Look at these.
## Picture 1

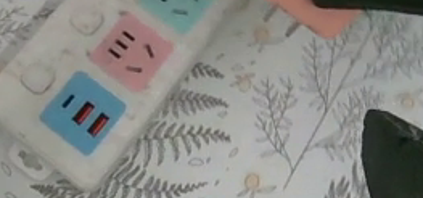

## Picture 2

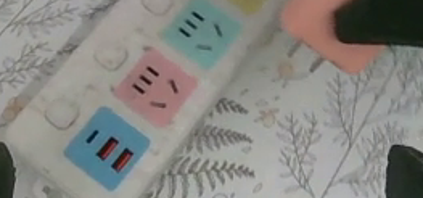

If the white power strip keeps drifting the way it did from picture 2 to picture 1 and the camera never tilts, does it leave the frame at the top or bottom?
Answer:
top
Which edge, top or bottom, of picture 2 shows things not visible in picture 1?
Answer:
top
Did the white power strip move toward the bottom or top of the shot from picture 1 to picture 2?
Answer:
bottom
